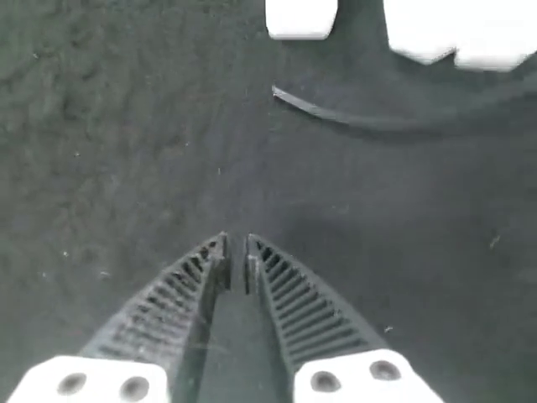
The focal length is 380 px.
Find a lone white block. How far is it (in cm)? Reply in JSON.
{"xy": [300, 19], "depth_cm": 17.0}
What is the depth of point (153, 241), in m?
0.154
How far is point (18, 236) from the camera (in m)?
0.154
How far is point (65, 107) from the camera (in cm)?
16.6
